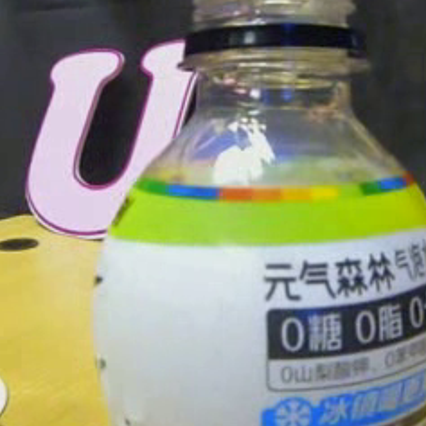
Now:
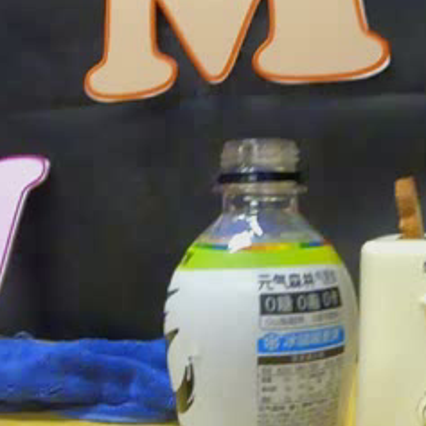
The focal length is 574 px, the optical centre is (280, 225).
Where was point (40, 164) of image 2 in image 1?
hidden
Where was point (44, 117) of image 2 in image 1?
hidden
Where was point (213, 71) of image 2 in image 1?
out of view
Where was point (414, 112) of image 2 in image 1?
out of view
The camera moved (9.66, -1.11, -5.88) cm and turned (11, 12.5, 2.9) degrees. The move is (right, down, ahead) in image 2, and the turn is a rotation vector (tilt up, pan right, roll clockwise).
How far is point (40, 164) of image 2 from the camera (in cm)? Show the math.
In image 1: hidden, so can't triangulate
Depth ≈ 82.3 cm
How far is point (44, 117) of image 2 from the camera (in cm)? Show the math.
In image 1: hidden, so can't triangulate
Depth ≈ 81.6 cm
